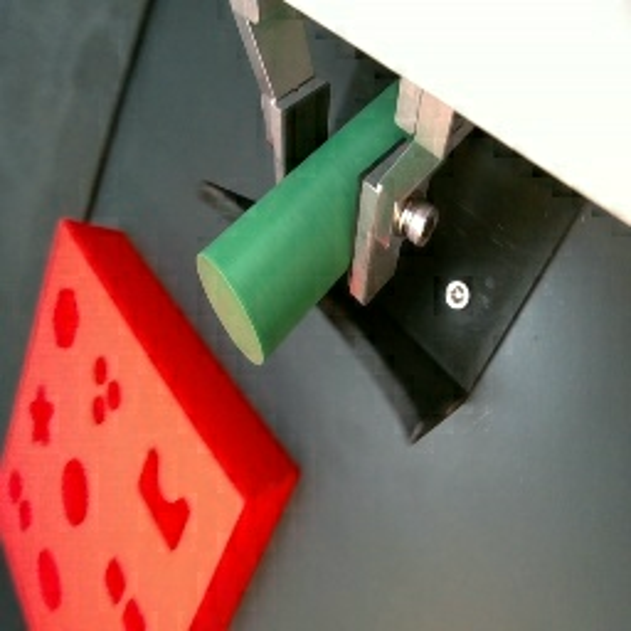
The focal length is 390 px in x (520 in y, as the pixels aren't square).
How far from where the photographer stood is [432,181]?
0.598ft

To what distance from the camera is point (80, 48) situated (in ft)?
1.023

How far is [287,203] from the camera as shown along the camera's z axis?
129 millimetres

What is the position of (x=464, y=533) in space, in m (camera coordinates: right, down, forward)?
(0.073, 0.075, 0.178)

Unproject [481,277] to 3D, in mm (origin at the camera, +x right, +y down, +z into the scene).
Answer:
(77, -14, 170)

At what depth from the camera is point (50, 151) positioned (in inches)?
13.15

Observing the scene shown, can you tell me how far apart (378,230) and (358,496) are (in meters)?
0.126

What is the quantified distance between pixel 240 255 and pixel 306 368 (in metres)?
0.116

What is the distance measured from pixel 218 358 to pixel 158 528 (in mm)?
87

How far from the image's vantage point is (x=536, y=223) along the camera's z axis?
159mm

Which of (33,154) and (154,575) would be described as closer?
(154,575)

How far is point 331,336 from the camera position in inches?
8.62

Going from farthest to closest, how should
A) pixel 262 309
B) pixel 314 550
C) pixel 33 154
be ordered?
pixel 33 154 > pixel 314 550 > pixel 262 309

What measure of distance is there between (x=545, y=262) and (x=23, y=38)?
1.266 ft

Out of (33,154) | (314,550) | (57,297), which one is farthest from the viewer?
(33,154)

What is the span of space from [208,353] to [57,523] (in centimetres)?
15.6

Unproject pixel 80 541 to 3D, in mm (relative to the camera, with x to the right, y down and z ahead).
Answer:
(-161, 118, 270)

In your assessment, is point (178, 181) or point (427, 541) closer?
point (427, 541)

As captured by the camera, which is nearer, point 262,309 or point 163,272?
point 262,309

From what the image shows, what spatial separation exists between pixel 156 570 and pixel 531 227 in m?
0.236

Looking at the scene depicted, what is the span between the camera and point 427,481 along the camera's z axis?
188 mm

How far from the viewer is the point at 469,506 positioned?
0.177 metres

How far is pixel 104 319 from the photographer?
257mm
